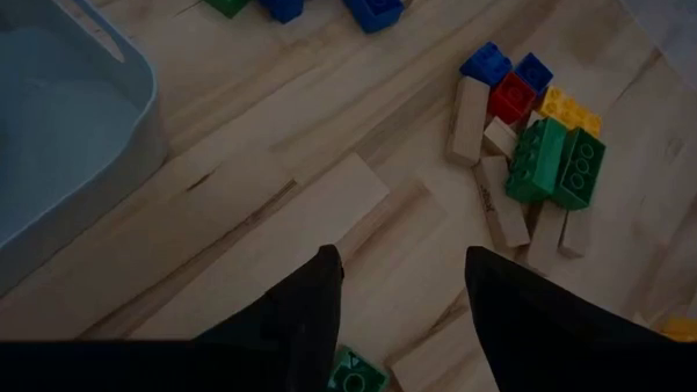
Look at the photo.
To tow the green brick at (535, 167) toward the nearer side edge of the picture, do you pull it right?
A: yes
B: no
A
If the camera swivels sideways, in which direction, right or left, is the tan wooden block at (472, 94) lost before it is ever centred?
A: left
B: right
A
